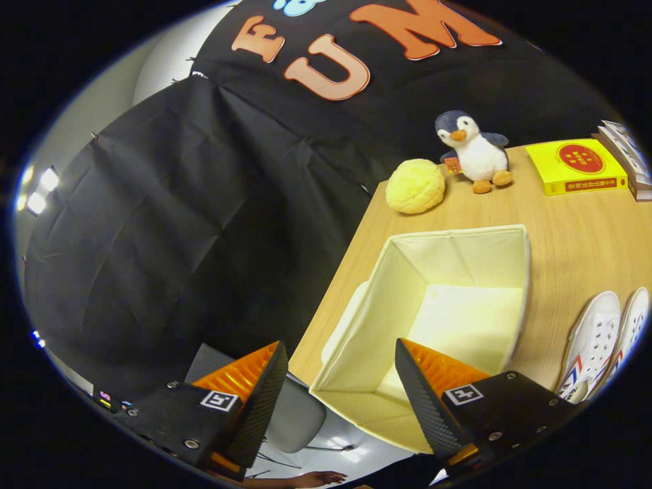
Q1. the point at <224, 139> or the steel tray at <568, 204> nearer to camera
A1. no steel tray in view

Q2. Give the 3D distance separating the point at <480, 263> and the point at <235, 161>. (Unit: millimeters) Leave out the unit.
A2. 966

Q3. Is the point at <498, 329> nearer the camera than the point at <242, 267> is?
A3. yes

